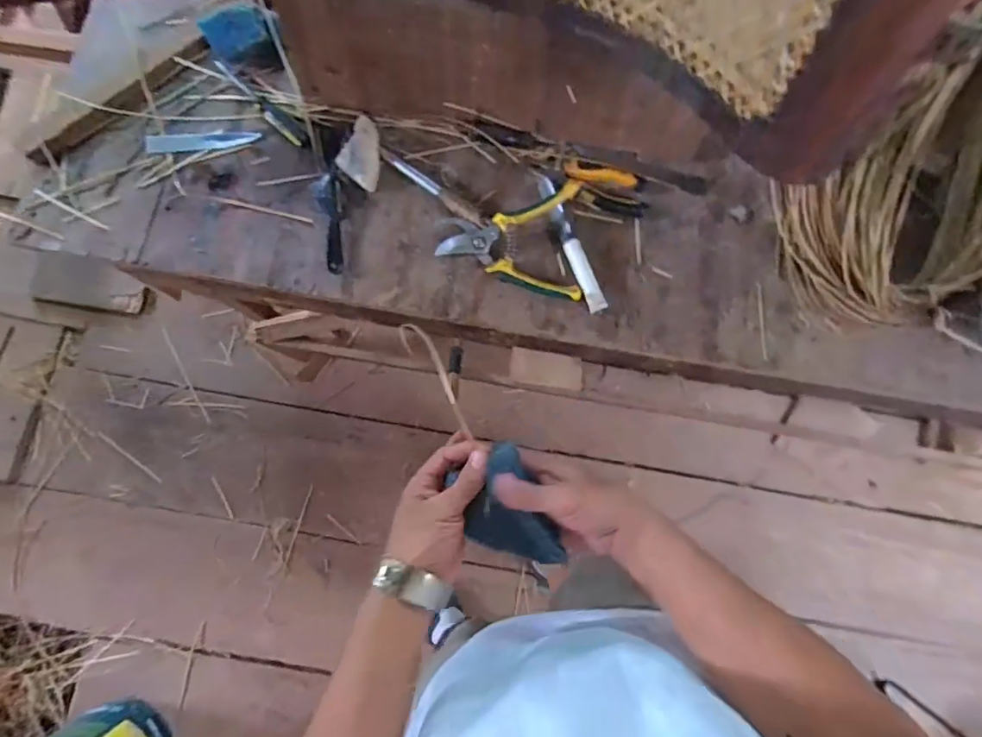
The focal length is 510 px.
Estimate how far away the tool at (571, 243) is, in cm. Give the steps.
Edge pixels: (538, 173), (600, 312)
True size across the line of sight ≈ 19.4 cm
Apparent size = sqrt((600 - 538)^2 + (312 - 173)^2) = 152 px
Distance = focal length * true size / apparent size = 510 * 19.4 / 152 = 65.1 cm
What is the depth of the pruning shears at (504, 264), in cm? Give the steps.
Edge pixels: (434, 254), (581, 298)
True size across the line of sight ≈ 19.2 cm
Apparent size = sqrt((581 - 434)^2 + (298 - 254)^2) = 153 px
Distance = focal length * true size / apparent size = 510 * 19.2 / 153 = 64.0 cm
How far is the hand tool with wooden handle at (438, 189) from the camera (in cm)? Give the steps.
Edge pixels: (380, 154), (485, 225)
True size across the line of sight ≈ 16.3 cm
Apparent size = sqrt((485 - 380)^2 + (225 - 154)^2) = 127 px
Distance = focal length * true size / apparent size = 510 * 16.3 / 127 = 65.5 cm
